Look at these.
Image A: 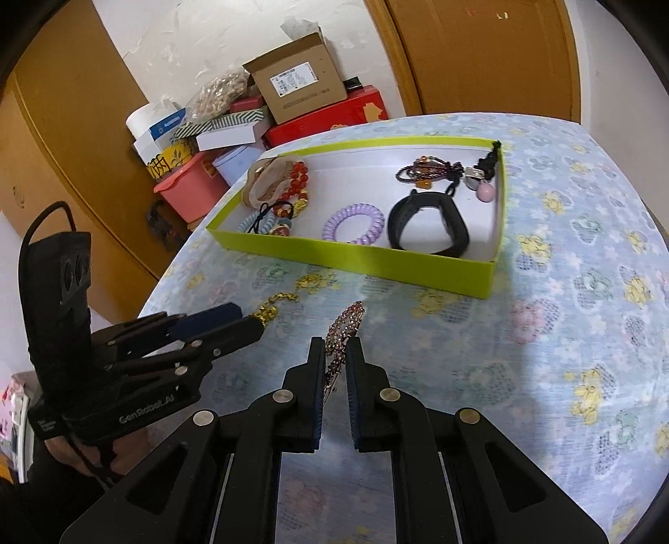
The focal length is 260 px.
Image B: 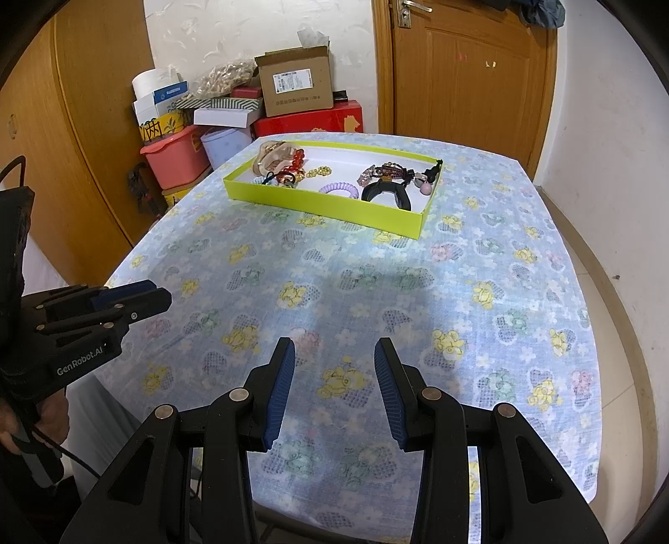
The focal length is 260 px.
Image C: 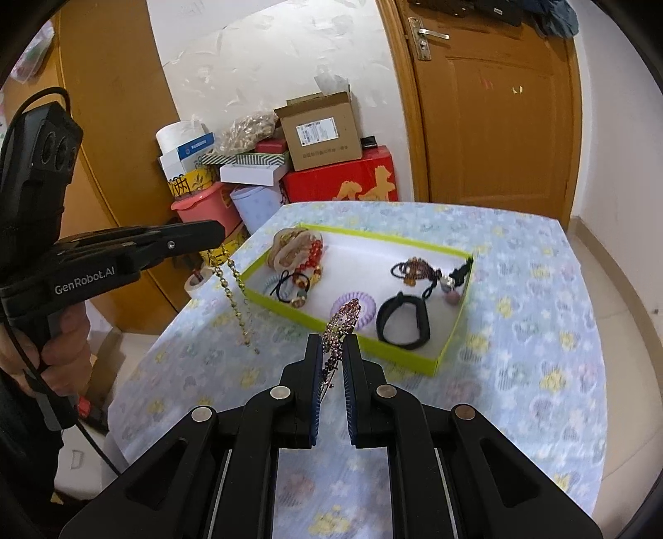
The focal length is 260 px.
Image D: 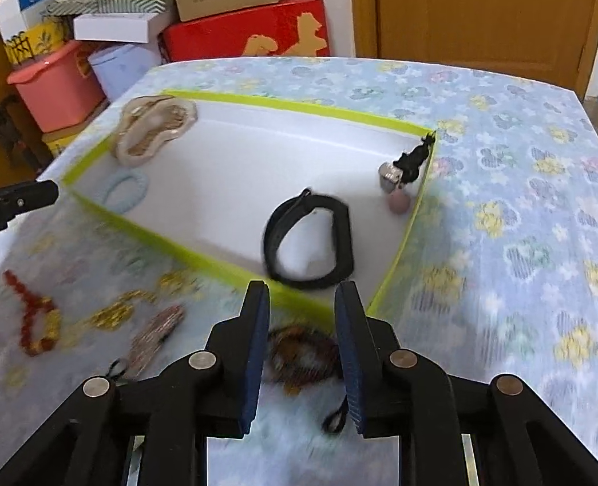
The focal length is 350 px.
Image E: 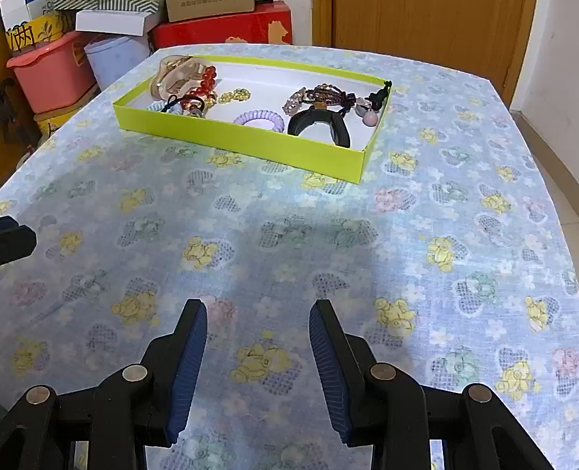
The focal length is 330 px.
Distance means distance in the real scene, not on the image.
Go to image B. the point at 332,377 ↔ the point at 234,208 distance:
264 mm
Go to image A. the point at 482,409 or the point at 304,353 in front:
the point at 482,409
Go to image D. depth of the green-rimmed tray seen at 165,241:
203 mm
